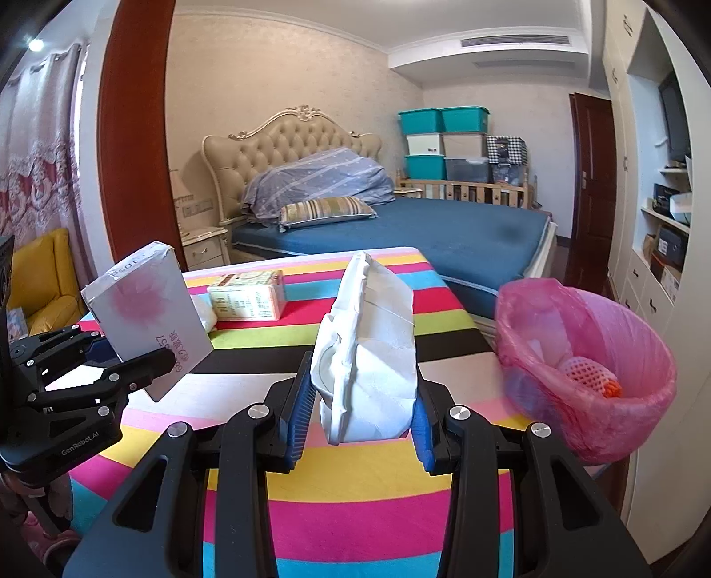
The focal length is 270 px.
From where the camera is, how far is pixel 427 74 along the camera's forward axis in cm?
301.3

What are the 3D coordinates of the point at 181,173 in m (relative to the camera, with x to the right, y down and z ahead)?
(-1.331, -0.913, 1.608)

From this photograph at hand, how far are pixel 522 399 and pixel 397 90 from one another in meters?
4.202

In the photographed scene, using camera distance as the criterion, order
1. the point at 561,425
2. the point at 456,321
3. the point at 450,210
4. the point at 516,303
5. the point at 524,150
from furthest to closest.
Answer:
1. the point at 524,150
2. the point at 450,210
3. the point at 456,321
4. the point at 516,303
5. the point at 561,425

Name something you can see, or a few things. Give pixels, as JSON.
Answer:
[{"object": "pink-lined bin", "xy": [591, 355]}]

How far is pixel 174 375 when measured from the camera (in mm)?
158

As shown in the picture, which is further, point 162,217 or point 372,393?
point 162,217

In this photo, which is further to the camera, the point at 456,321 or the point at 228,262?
the point at 228,262

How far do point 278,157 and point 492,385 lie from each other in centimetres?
240.8

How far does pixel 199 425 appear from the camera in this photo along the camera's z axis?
19.2 centimetres

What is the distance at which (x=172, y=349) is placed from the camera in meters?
0.161

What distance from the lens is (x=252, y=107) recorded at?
1.853m

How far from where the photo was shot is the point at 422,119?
2978 mm

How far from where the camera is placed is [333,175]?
1.969 m

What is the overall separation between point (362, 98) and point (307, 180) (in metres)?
1.821

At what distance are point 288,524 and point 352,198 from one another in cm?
167.3

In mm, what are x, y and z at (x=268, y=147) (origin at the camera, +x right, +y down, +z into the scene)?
(-763, -1249, 2007)

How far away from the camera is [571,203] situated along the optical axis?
2736mm
